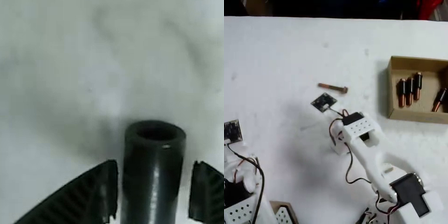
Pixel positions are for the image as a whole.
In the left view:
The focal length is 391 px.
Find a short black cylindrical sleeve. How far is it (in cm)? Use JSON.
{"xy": [153, 159], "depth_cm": 12.5}
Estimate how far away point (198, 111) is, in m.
0.129
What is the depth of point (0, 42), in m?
0.121
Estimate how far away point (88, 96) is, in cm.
12.9
